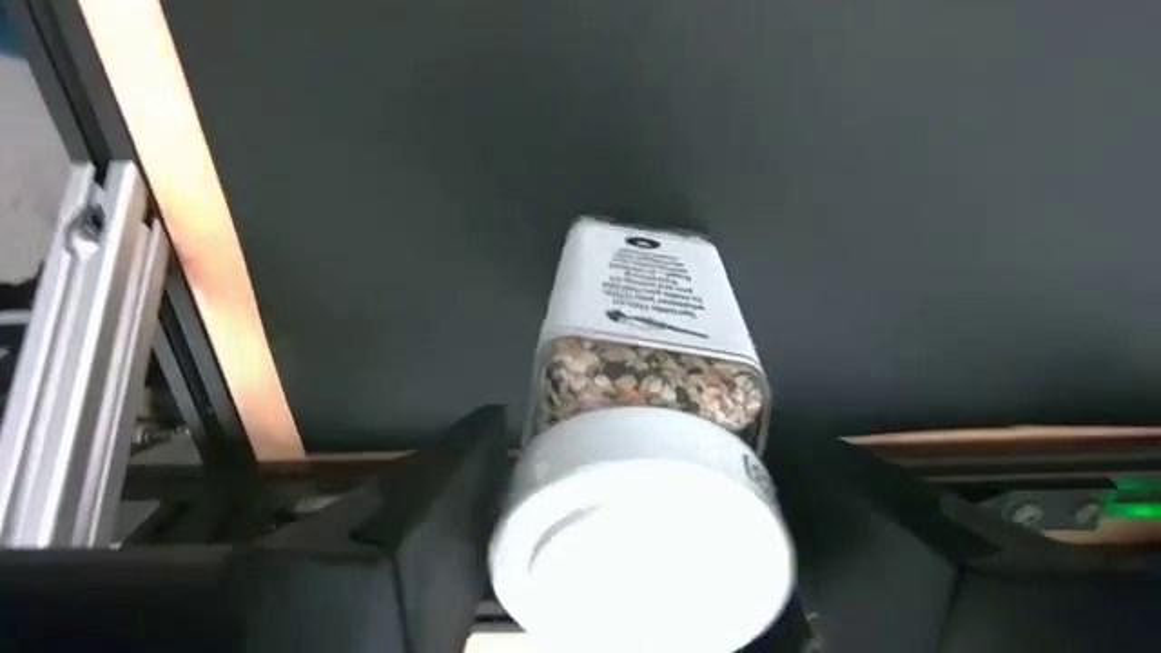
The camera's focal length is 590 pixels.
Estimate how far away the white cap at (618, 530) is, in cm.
8.0
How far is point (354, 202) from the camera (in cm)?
16.8
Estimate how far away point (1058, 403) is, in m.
0.193
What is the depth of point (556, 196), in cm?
16.6
